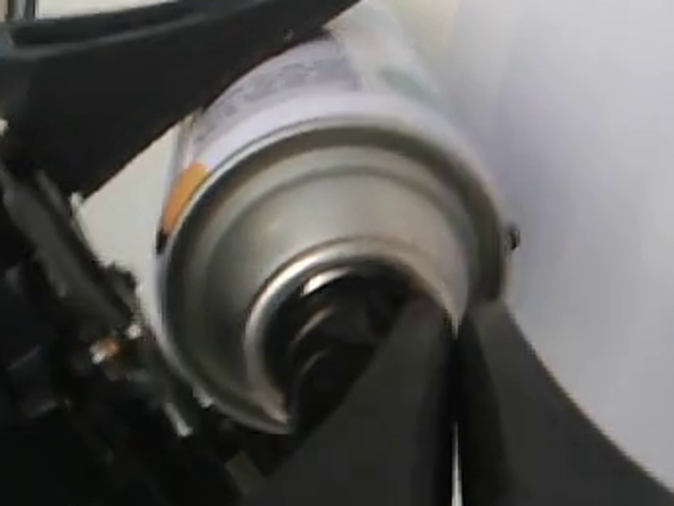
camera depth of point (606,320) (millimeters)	228
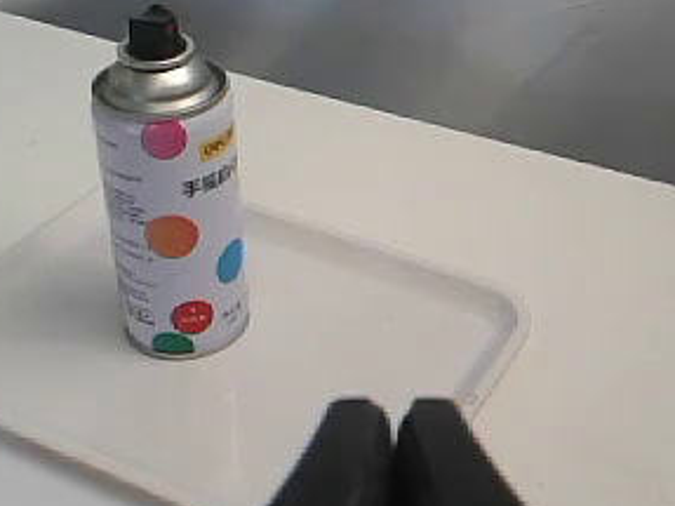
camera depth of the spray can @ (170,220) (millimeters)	491
